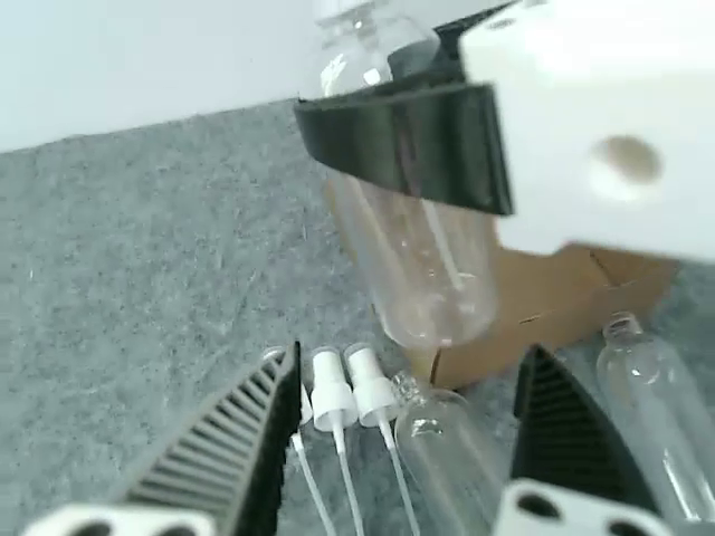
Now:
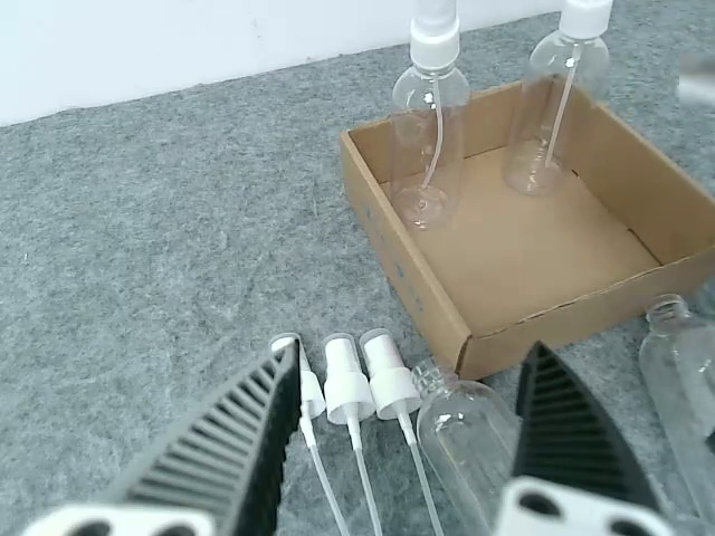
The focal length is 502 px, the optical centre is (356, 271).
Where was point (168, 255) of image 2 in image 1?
[166, 274]
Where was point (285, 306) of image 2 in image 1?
[275, 322]
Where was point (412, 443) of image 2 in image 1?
[392, 448]
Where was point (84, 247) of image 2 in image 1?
[87, 266]
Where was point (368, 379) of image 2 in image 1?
[351, 388]
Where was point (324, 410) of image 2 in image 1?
[311, 417]
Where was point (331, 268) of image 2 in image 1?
[319, 288]
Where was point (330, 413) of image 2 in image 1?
[316, 420]
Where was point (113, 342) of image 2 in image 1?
[114, 355]
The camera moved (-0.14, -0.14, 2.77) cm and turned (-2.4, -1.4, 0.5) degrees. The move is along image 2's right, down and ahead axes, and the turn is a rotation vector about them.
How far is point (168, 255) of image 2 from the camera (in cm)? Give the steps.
Match in image 1: (166, 274)
Lens distortion: small
Without the rotation = (166, 274) rotated by (2.4, 1.4, -0.5) degrees = (180, 255)
Disparity in x = 180 - 168 = 12 px
Pixels from centre = 180 - 356 = -176 px
Depth = (focal length * move right - pixels from centre * move ahead) / disparity = (502 * (-0.14) - (-176) * 2.77) / 12 = (-70.28 - (-487.52)) / 12 = 417.24 / 12 = 34.8 cm
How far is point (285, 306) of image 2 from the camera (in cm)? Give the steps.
Match in image 1: (275, 322)
Lens distortion: small
Without the rotation = (275, 322) rotated by (2.4, 1.4, -0.5) degrees = (288, 301)
Disparity in y = 301 - 306 = -5 px, too small to triangulate
Estimated depth ≈ 32.3 cm
